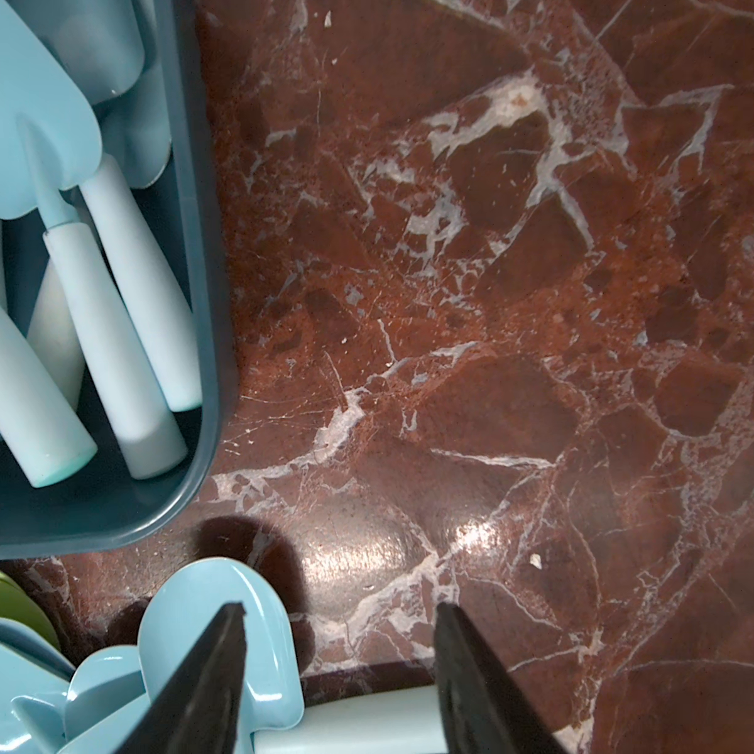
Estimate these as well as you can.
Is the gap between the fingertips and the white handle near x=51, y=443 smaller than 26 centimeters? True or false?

true

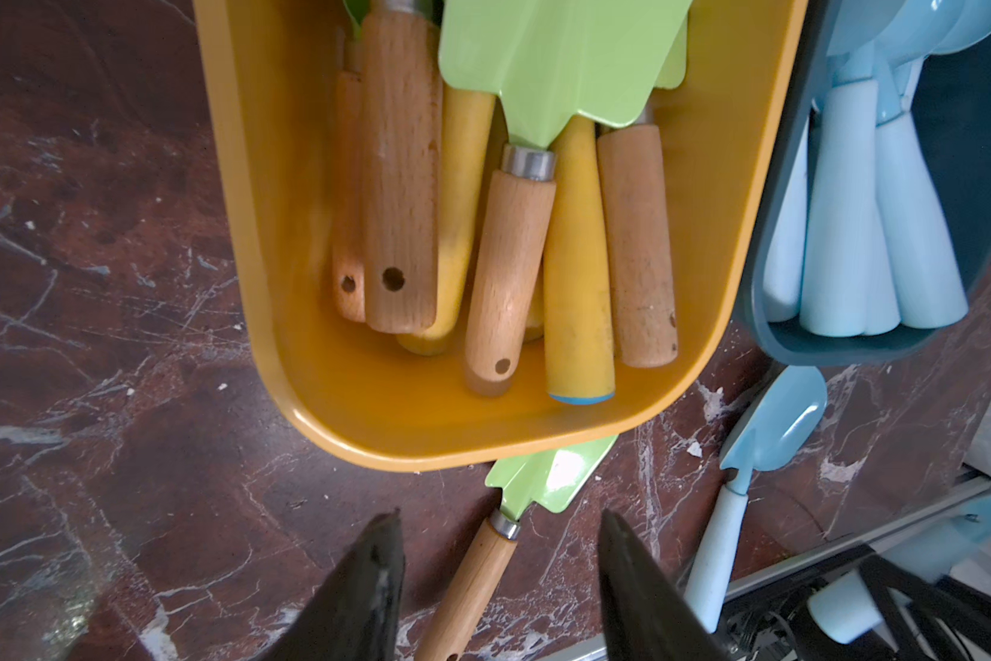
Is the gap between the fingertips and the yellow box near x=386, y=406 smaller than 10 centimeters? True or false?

true

